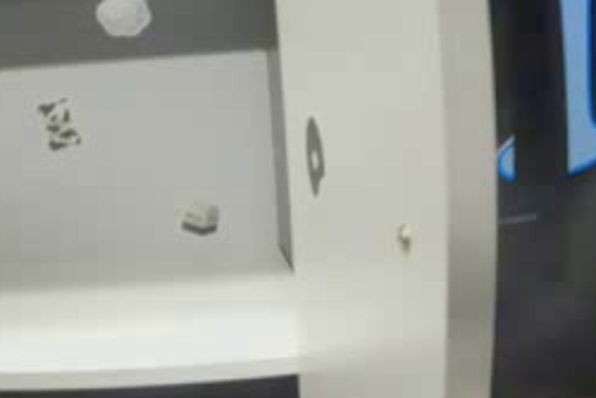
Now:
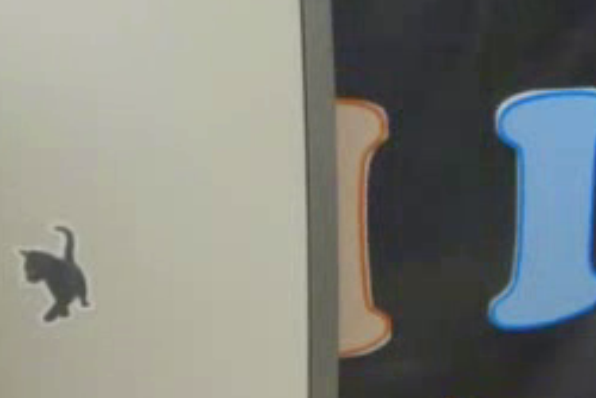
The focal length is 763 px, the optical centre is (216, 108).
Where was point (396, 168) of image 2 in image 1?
hidden
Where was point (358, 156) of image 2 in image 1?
hidden
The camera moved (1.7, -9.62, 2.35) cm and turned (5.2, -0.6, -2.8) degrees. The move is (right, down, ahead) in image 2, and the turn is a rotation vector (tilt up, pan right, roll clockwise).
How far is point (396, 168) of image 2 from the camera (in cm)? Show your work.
In image 1: hidden, so can't triangulate
Depth ≈ 80.6 cm
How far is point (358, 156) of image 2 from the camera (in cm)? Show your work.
In image 1: hidden, so can't triangulate
Depth ≈ 80.2 cm
